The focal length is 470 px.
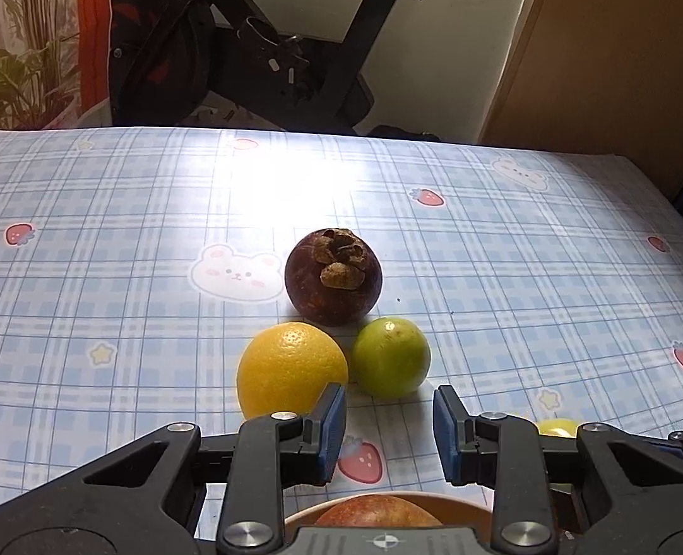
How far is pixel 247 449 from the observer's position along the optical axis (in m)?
0.09

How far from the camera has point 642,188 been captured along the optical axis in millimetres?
521

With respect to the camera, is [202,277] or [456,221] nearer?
[202,277]

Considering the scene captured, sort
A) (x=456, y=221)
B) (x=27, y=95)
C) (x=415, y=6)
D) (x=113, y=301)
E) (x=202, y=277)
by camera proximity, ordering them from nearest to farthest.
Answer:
(x=113, y=301) → (x=202, y=277) → (x=456, y=221) → (x=27, y=95) → (x=415, y=6)

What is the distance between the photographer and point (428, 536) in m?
0.06

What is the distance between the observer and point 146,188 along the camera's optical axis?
1.217 ft

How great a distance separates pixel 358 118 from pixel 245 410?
37.27 inches

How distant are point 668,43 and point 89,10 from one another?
42.64 inches

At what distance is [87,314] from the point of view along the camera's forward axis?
0.28 meters

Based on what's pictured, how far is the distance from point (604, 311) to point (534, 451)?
1.054ft

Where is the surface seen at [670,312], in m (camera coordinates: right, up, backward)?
(0.303, -0.033, -0.359)

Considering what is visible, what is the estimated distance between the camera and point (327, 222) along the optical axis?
37.4 centimetres

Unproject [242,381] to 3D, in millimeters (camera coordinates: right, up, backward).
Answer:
(-49, -50, -224)

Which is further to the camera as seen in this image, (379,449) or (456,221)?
(456,221)

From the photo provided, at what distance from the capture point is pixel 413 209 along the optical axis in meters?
0.40

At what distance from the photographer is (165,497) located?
6.8 cm

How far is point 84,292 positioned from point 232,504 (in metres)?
0.27

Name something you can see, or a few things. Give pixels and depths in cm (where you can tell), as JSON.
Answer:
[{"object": "exercise bike", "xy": [269, 19]}, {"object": "yellow lemon", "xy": [288, 367], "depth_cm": 21.7}, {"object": "green fruit", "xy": [391, 353], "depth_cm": 24.8}, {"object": "dark mangosteen", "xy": [334, 276], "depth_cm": 26.2}, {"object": "wooden panel", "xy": [649, 14], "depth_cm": 43.4}, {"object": "blue checked cloth", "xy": [81, 297], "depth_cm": 28.6}]
